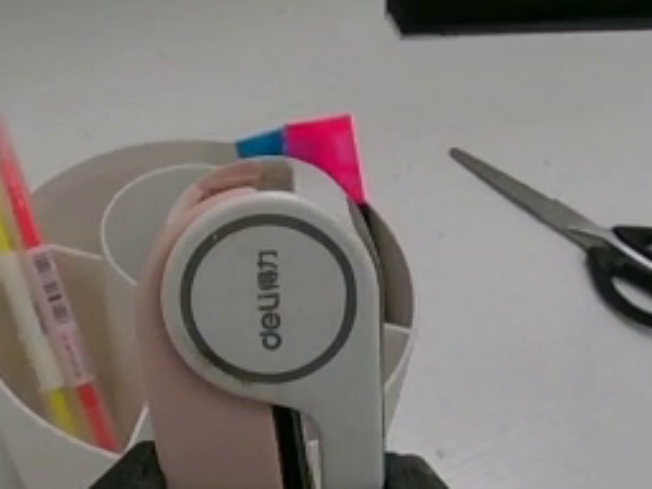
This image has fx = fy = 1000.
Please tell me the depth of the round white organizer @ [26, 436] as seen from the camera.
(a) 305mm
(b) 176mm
a
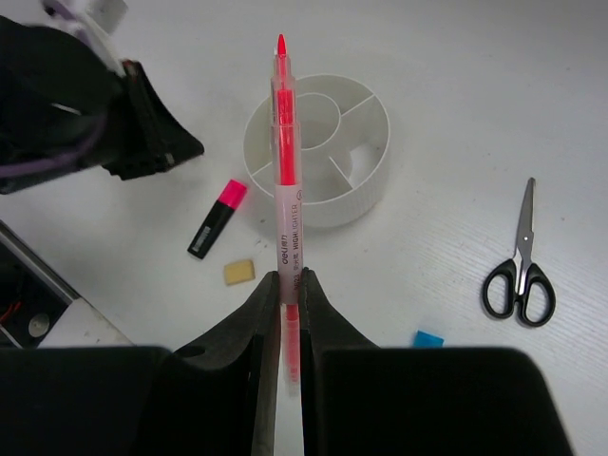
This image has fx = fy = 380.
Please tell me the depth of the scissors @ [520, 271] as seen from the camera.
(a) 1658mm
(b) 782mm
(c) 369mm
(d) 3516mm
c
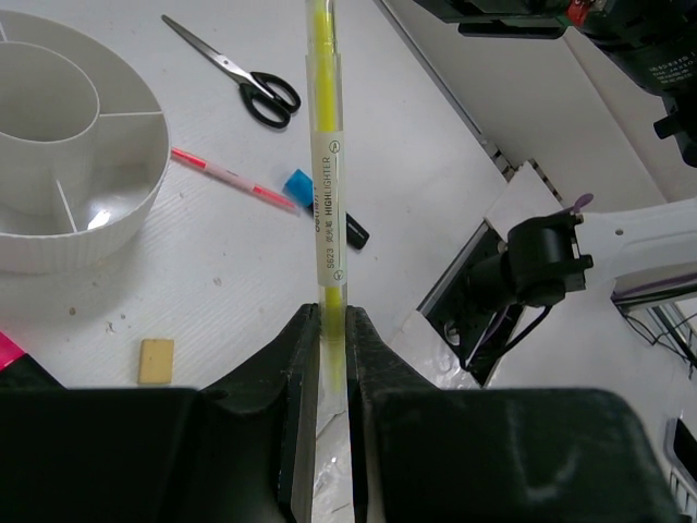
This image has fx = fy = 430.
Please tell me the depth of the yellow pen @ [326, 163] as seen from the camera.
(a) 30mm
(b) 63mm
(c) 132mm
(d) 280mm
c
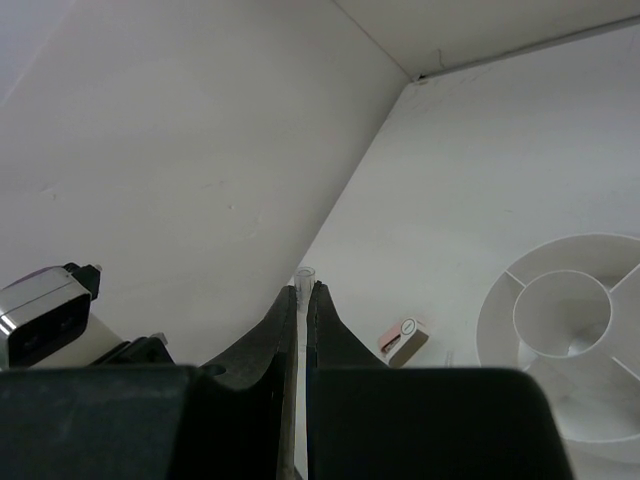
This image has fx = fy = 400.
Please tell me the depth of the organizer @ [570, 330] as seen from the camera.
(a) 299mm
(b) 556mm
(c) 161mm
a
